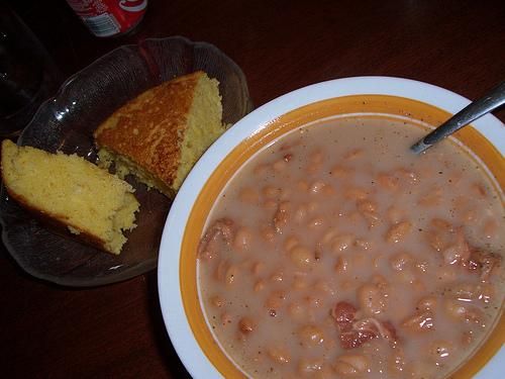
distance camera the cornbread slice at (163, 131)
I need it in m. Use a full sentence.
As far as I can tell, the cornbread slice at (163, 131) is 0.546 m from the camera.
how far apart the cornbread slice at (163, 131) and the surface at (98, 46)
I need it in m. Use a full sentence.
The distance separating the cornbread slice at (163, 131) and the surface at (98, 46) is roughly 0.144 m.
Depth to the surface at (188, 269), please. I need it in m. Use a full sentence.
From the viewpoint of this photo, the surface at (188, 269) is 0.438 m away.
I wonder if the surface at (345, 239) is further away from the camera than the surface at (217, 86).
No
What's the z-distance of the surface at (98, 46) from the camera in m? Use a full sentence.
The camera sees the surface at (98, 46) at a depth of 0.651 m.
